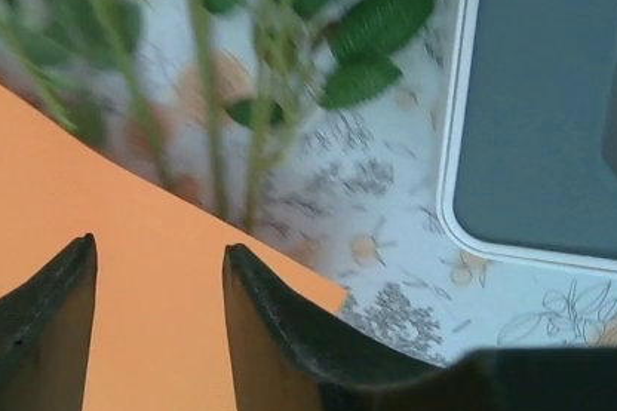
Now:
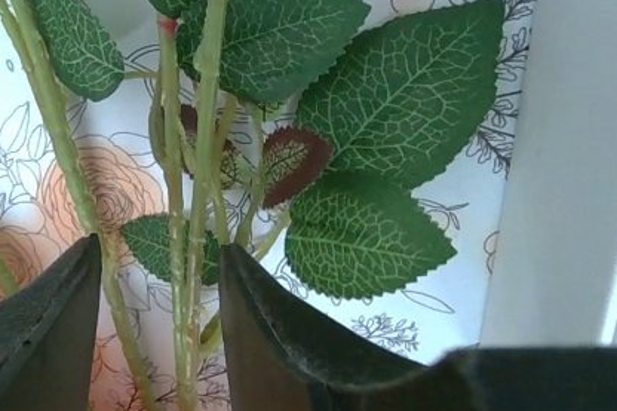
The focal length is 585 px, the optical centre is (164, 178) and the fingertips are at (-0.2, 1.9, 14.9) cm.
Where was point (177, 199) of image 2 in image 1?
[259, 84]
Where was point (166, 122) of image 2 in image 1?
[260, 33]
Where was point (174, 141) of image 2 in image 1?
[263, 44]
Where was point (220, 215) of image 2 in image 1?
[283, 92]
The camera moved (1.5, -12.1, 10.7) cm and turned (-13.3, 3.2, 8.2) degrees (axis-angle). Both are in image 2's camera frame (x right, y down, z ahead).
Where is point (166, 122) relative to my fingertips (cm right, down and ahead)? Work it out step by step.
Same point in image 1: (260, 33)
Lens distortion: small
Corrected for the turn = (260, 33) rotated by (13.3, -3.2, -8.2) degrees = (200, -132)
Parallax in y = -132 − 122 = -254 px
Pixels from centre = -132 − 178 = -310 px
Depth = (focal length × move down − pixels from centre × move ahead) / parallax = (585 × (-12.1) − (-310) × 10.7) / (-254) = (-7078.5 − (-3317)) / (-254) = -3761.5 / (-254) = 14.8 cm
Right of the camera = (x − centre x) × depth / focal length = (166 − 164) × 14.8 / 585 = 0.1 cm
Down from the camera = (y − centre y) × depth / focal length = (122 − 178) × 14.8 / 585 = -1.4 cm
From the fingertips = (right, down, depth) − fingertips = (0.1, -1.4, 14.8) − (-0.2, 1.9, 14.9) = (0.3, -3.3, -0.1) cm
Between the fingers? no
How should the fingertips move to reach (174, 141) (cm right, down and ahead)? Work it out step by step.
Same point in image 1: (263, 44)
Lens distortion: small
Corrected for the turn = (263, 44) rotated by (13.3, -3.2, -8.2) degrees = (205, -120)
Parallax in y = -120 − 141 = -261 px
Pixels from centre = -120 − 178 = -298 px
Depth = (focal length × move down − pixels from centre × move ahead) / parallax = (585 × (-12.1) − (-298) × 10.7) / (-261) = (-7078.5 − (-3188.6)) / (-261) = -3889.9 / (-261) = 14.9 cm
Right of the camera = (x − centre x) × depth / focal length = (174 − 164) × 14.9 / 585 = 0.3 cm
Down from the camera = (y − centre y) × depth / focal length = (141 − 178) × 14.9 / 585 = -0.9 cm
From the fingertips = (right, down, depth) − fingertips = (0.3, -0.9, 14.9) − (-0.2, 1.9, 14.9) = (0.5, -2.8, 0.0) cm
Between the fingers? no
